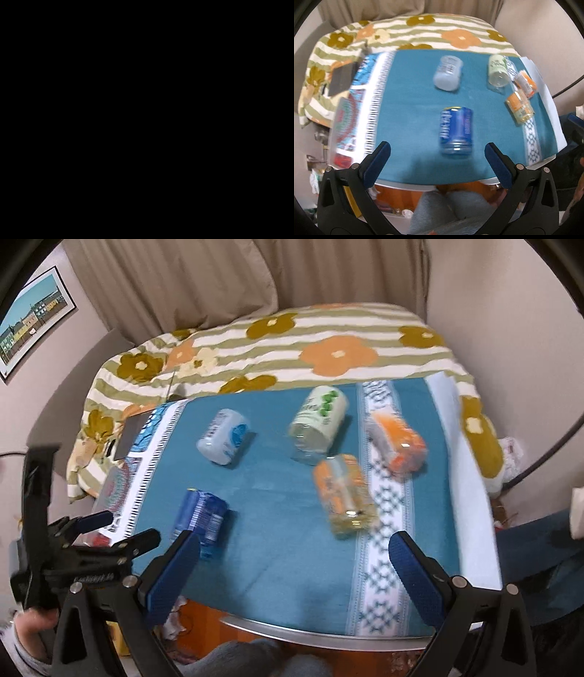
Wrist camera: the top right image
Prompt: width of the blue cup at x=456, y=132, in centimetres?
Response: About 5.9 centimetres

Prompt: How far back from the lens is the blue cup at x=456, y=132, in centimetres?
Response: About 18.6 centimetres

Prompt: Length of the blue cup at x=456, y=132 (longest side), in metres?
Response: About 0.088 metres

